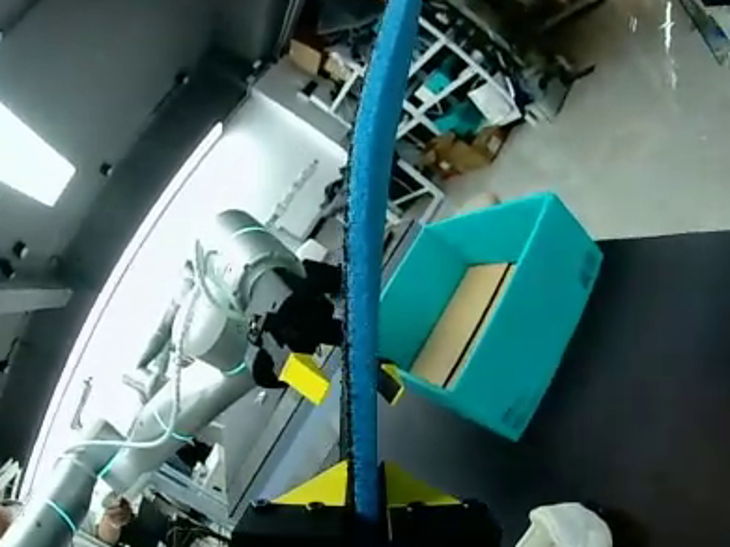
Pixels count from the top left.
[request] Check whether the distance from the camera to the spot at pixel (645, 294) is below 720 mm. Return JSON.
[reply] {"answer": true}
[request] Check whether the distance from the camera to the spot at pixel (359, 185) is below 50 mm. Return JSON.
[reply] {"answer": false}
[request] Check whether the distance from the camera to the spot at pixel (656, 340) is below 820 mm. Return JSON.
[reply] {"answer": true}
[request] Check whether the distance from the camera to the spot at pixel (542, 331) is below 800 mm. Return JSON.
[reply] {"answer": true}
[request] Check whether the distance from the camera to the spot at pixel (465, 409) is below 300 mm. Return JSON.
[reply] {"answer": false}
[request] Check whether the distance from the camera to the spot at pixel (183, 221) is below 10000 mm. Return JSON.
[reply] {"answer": true}
